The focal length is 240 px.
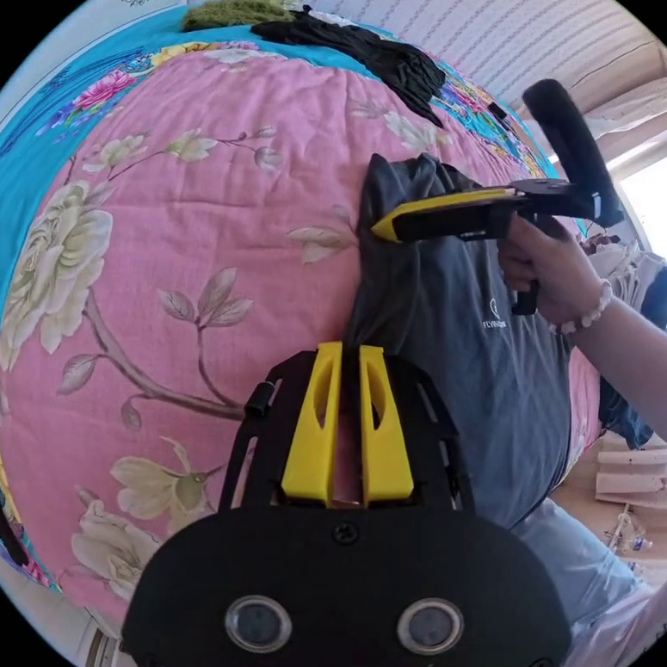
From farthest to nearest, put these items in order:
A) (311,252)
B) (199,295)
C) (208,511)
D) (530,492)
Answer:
(530,492) > (311,252) > (199,295) > (208,511)

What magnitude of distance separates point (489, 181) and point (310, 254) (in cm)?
41.4

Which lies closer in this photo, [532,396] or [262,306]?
[262,306]

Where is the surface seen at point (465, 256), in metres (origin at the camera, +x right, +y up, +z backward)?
(0.152, 0.092, -0.248)

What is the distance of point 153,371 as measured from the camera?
0.13 m

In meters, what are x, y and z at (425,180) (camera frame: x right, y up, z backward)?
(0.112, 0.196, -0.258)

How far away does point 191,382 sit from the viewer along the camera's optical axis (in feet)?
0.45

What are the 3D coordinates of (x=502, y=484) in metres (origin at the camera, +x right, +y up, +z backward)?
(0.193, -0.175, -0.203)

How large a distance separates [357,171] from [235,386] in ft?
0.78

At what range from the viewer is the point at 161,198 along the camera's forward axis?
16.0 centimetres

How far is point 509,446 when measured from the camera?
214mm

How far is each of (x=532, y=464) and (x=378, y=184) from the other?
40.1 centimetres

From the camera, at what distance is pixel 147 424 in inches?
4.64

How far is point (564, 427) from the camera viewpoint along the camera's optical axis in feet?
0.91

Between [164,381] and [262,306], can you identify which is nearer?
[164,381]

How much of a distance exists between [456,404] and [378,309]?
114 mm

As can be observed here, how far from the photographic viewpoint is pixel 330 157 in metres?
0.22

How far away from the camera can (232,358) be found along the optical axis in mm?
149

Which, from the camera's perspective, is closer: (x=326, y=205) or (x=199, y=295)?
(x=199, y=295)

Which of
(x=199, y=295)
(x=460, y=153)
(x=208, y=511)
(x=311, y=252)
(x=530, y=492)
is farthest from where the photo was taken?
(x=460, y=153)

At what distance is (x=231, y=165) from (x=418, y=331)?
228mm

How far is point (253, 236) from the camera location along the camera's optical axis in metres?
0.18

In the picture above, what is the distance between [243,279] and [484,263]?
10.93 inches
